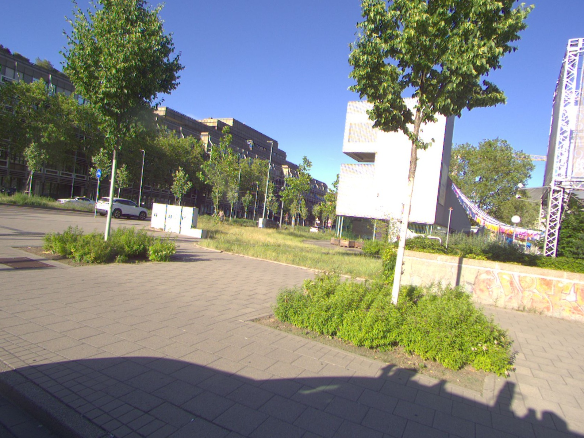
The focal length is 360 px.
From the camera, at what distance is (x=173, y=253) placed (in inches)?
343

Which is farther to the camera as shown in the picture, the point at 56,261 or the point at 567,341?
the point at 56,261

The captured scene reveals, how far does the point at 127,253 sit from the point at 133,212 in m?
24.5

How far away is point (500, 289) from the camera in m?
7.73

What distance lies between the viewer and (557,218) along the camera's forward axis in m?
12.7

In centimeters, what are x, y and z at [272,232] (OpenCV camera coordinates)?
(-172, 119, 3184)

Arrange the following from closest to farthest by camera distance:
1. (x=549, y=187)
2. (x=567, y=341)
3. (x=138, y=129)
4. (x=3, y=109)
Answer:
1. (x=567, y=341)
2. (x=138, y=129)
3. (x=549, y=187)
4. (x=3, y=109)

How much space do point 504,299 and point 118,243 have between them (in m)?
8.89

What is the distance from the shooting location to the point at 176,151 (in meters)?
74.7

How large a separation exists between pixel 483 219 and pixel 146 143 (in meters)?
27.8

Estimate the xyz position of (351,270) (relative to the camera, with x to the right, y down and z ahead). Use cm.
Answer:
(169, 141, 1021)

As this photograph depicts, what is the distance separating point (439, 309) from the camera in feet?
16.3

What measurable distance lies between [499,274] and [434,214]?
24596 mm

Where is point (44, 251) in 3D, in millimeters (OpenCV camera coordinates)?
(-5864, 748, 8697)

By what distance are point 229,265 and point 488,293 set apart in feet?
20.2

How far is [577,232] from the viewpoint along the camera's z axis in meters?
13.6

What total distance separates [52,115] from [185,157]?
25.5 metres

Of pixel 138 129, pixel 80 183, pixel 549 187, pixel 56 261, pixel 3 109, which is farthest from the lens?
pixel 80 183

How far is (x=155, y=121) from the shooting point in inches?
365

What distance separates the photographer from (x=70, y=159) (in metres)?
55.9

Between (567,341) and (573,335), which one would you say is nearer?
(567,341)

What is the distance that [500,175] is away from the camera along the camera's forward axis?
208 ft

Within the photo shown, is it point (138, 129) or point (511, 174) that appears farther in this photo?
point (511, 174)
